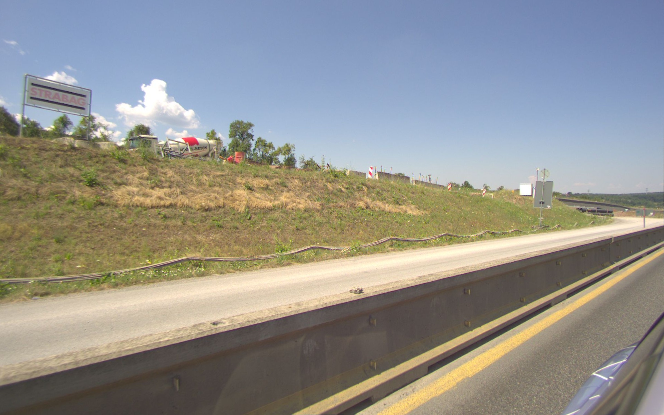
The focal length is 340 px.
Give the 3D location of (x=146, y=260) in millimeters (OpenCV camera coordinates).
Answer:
(-4814, 1452, 9141)

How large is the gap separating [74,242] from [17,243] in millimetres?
1142

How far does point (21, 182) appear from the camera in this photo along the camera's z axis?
10415 millimetres

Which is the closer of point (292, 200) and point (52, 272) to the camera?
point (52, 272)

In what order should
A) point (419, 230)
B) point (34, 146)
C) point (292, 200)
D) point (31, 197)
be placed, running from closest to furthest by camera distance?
point (31, 197), point (34, 146), point (292, 200), point (419, 230)

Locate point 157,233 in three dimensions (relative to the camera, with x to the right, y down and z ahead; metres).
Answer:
(-5.38, 0.91, 10.87)

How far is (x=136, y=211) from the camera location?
11.5 metres

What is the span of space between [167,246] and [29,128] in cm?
8453

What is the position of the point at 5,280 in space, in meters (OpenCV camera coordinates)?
(-5.78, 1.33, 6.15)

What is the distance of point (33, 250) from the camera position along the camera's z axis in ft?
27.9

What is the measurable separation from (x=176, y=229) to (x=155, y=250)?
147 centimetres

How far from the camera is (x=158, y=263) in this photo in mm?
7741

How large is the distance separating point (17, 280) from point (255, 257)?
4.76 m

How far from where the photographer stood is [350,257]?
33.9ft

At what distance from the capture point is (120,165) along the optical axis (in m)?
13.7

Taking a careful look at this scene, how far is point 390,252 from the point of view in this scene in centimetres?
1152

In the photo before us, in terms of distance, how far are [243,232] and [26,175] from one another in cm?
697

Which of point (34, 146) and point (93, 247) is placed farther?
point (34, 146)

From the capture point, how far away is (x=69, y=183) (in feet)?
37.6

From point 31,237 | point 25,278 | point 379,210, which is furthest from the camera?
point 379,210

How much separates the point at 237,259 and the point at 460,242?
31.6ft

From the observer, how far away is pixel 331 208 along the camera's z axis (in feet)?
57.1
